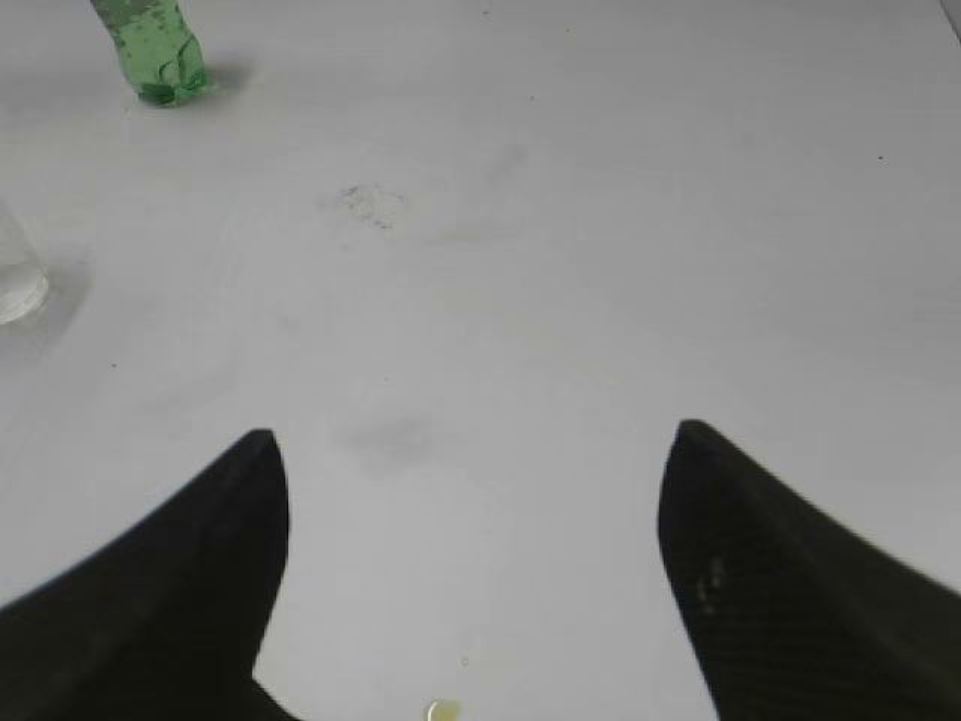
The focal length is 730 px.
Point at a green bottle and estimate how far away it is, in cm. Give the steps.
Pixel: (161, 60)
Edges: (120, 58), (188, 27)
Span in pixels = √((188 − 120)² + (58 − 27)²) = 75 px
Actual span ≈ 5.5 cm
Distance = focal length × actual span / span in pixels = 730 × 5.5 / 75 = 53.5 cm
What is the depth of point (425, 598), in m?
0.326
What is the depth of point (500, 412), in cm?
38.1
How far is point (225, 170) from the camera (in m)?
0.519
